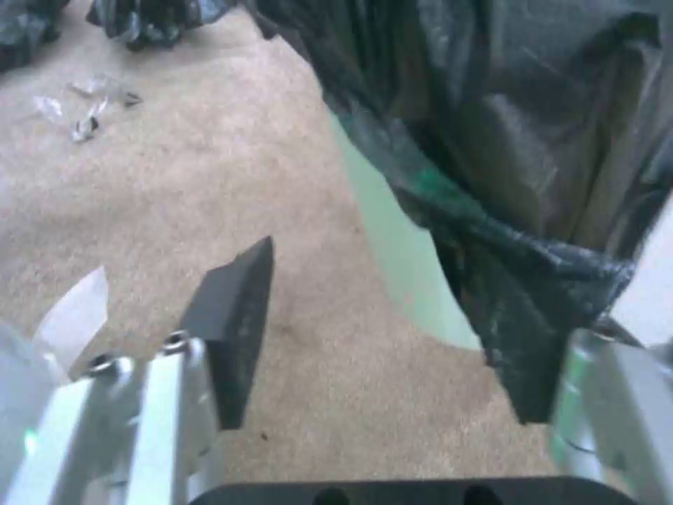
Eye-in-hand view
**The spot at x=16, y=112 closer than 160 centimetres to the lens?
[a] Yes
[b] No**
[a] Yes

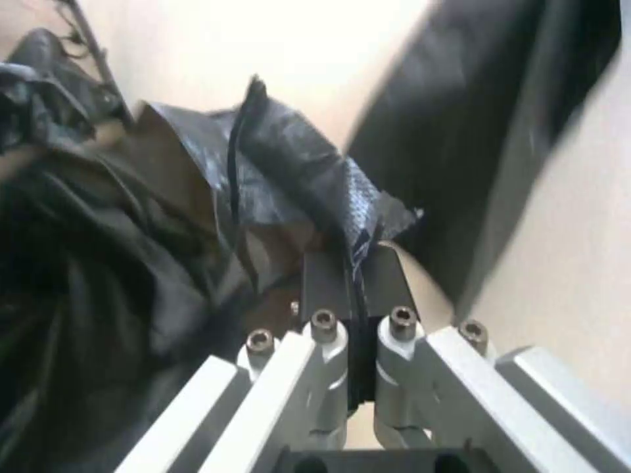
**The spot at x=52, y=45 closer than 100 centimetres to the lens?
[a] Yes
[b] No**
[a] Yes

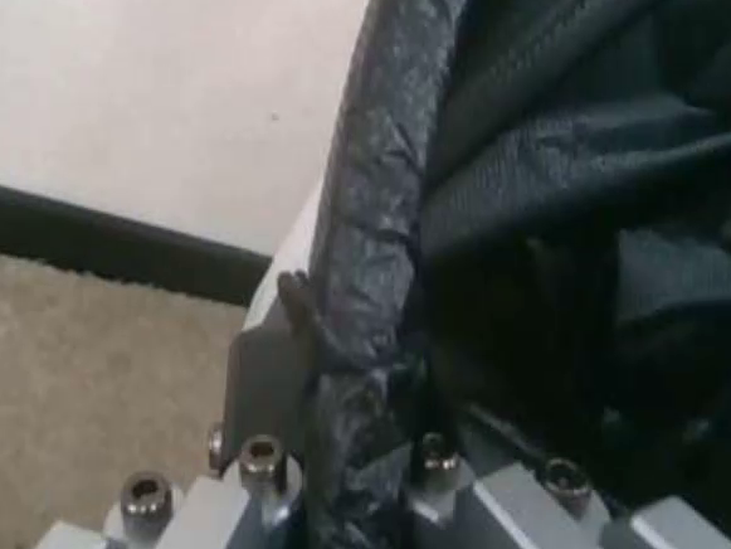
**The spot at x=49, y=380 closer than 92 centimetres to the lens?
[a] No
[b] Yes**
[b] Yes

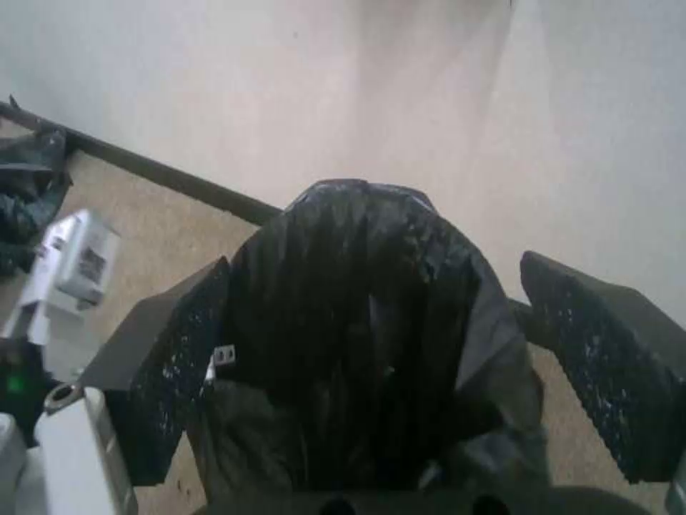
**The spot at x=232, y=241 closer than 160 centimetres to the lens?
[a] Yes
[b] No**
[a] Yes

